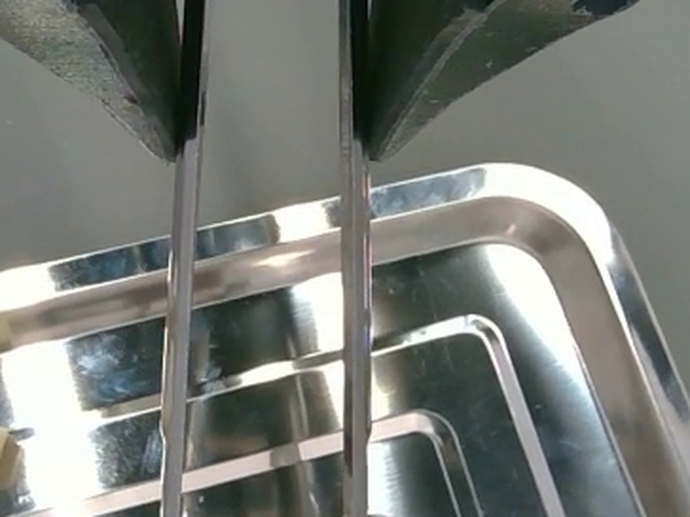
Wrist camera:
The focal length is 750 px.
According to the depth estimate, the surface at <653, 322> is 8.7 inches from the camera.
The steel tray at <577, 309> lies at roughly 8.8 inches from the camera.
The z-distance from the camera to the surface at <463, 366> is 8.5 inches.
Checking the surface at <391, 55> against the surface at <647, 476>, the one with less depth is the surface at <391, 55>.
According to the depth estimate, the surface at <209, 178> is 8.7 inches from the camera.
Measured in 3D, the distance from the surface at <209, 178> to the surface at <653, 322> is 5.3 inches.
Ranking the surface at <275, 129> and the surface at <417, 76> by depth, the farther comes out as the surface at <275, 129>.
